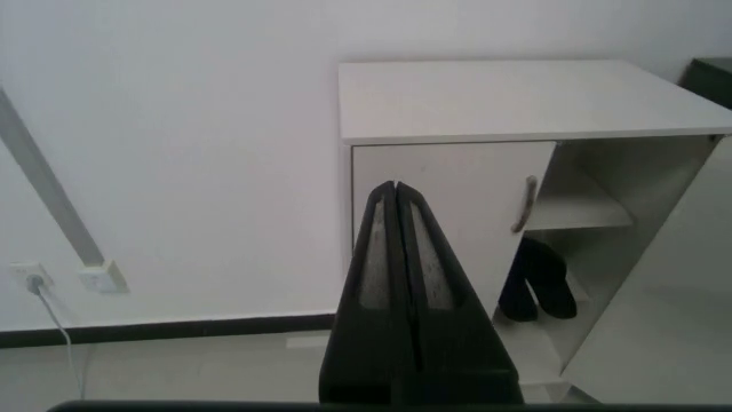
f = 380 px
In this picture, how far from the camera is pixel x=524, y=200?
Approximately 43.5 centimetres

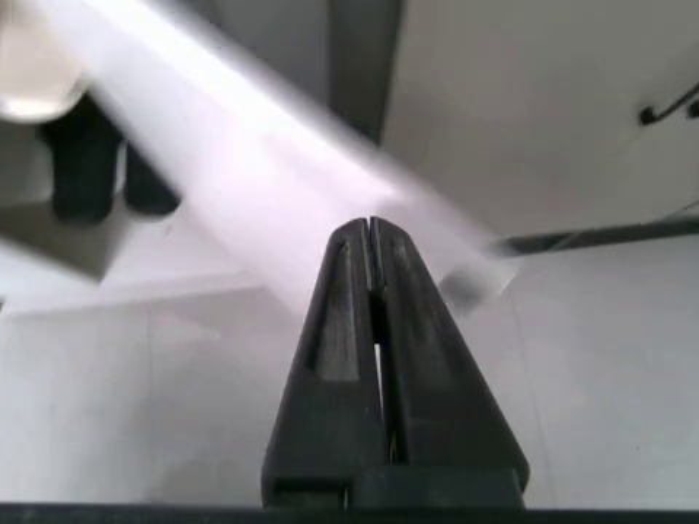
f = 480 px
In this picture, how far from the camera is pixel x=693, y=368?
Approximately 104.8 centimetres

